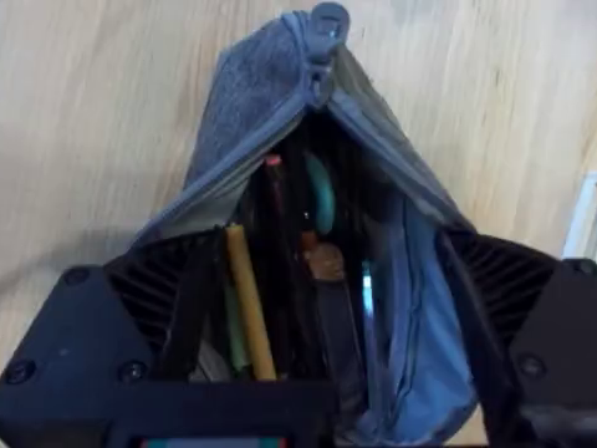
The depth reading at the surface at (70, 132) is 24 cm.
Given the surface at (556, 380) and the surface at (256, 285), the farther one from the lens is the surface at (256, 285).
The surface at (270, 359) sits 24 cm from the camera.
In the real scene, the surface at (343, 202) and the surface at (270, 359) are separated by 9 cm, point to point.
